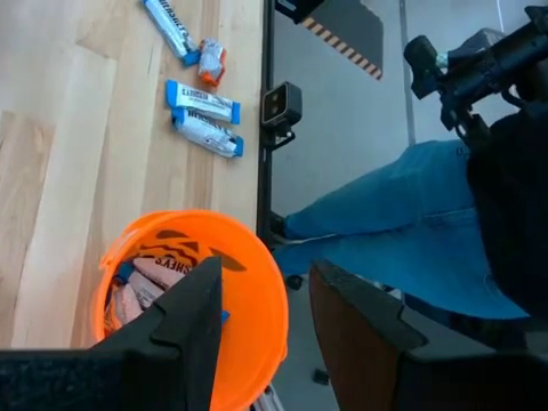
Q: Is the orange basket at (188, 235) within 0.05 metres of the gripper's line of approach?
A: No.
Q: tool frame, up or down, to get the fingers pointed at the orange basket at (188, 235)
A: Down.
